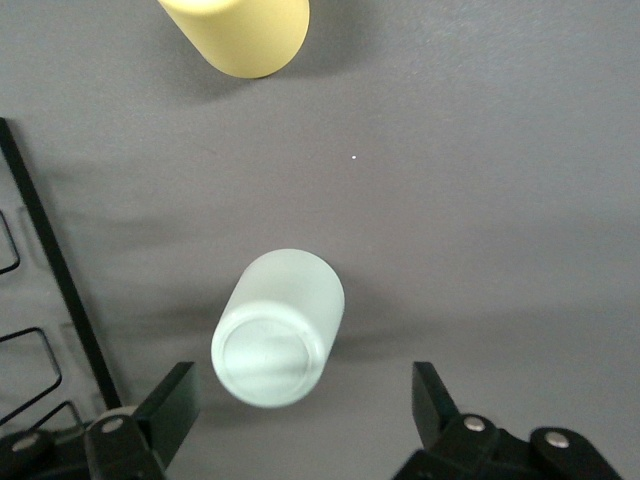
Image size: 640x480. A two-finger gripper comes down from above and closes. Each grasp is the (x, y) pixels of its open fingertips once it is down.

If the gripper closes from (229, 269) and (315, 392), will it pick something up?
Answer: Yes

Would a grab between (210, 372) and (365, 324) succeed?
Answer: Yes

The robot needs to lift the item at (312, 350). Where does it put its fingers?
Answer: [[209, 299], [346, 345]]

